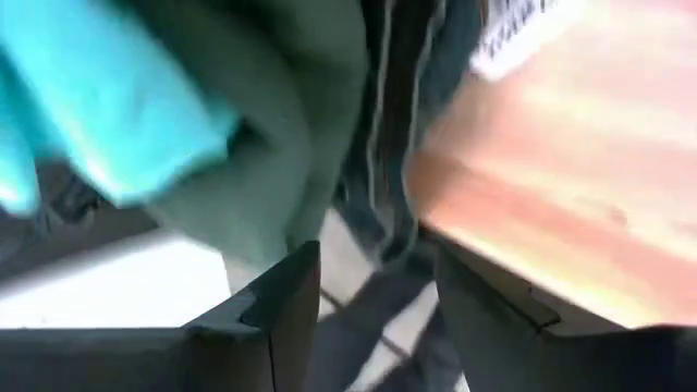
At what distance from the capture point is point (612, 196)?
16.1 cm

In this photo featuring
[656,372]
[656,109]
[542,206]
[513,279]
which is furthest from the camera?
[542,206]

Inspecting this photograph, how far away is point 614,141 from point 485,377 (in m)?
0.13

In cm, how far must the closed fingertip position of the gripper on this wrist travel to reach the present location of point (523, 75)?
11.9

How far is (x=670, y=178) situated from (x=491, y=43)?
0.310 ft

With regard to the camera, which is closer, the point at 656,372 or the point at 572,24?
the point at 656,372

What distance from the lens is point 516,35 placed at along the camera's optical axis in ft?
0.52

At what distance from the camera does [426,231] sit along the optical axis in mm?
248

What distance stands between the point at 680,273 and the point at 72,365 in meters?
0.21

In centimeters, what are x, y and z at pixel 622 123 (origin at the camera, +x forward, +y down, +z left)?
(14.7, -3.1, -11.5)

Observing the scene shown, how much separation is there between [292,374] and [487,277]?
4.6 cm

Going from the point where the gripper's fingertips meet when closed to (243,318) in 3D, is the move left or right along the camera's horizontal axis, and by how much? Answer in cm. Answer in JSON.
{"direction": "left", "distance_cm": 2.8}

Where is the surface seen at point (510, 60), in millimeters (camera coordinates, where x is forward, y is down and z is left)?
(164, -64, -76)

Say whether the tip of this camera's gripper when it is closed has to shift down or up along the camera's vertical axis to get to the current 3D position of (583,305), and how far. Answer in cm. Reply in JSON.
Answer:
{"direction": "down", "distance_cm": 4.1}

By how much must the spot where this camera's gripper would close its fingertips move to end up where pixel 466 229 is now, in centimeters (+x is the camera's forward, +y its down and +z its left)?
(11.6, 0.2, -6.5)

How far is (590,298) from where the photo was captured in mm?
188

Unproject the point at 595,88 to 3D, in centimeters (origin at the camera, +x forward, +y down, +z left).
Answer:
(14.9, -4.6, -10.5)

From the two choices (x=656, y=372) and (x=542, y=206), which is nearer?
(x=656, y=372)

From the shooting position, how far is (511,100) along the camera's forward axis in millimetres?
173

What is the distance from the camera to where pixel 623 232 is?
164 millimetres

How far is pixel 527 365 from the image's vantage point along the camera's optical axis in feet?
0.20

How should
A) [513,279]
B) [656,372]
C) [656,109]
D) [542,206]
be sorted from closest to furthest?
[656,372]
[513,279]
[656,109]
[542,206]

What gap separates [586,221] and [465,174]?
0.07 meters

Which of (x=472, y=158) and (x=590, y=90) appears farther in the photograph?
(x=472, y=158)

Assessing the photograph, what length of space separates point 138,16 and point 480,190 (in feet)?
0.59

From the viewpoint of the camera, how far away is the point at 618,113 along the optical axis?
147 mm

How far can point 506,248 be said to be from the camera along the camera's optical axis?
210 millimetres
